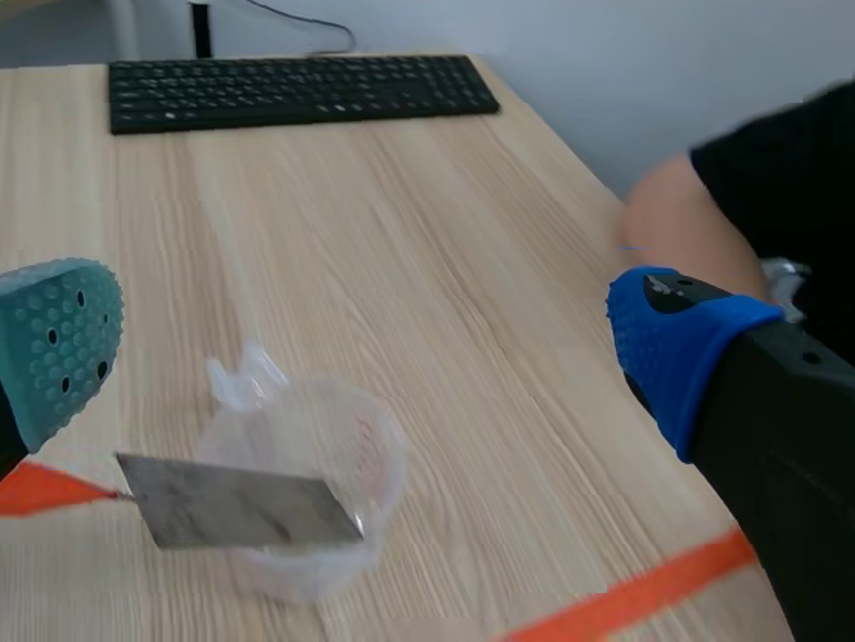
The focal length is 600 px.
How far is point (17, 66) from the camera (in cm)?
91.1
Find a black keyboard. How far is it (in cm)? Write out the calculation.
Position in the image: (302, 89)
Edge pixels: (109, 98), (486, 87)
Size in pixels = sqrt((486 - 109)^2 + (98 - 87)^2) = 377 px
Physical size: about 40.8 cm
Distance = focal length * physical size / size in pixels = 600 * 40.8 / 377 = 64.9 cm
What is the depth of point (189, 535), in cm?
23.3
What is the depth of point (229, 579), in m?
0.308
